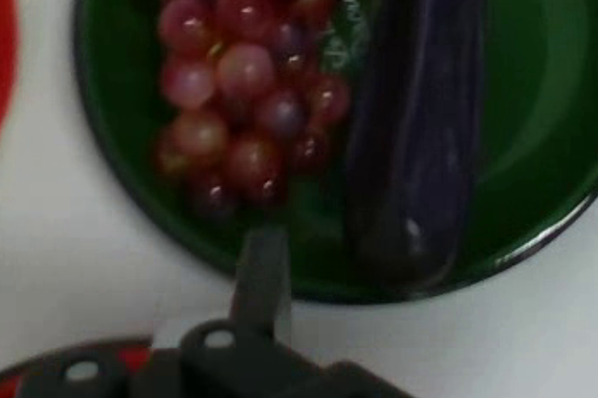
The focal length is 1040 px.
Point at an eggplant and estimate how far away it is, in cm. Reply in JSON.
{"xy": [409, 166], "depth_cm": 35.1}
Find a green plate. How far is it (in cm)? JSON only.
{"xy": [574, 6], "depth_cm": 41.6}
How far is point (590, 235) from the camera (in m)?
0.399
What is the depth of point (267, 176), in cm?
38.3
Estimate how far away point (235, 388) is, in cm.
12.3
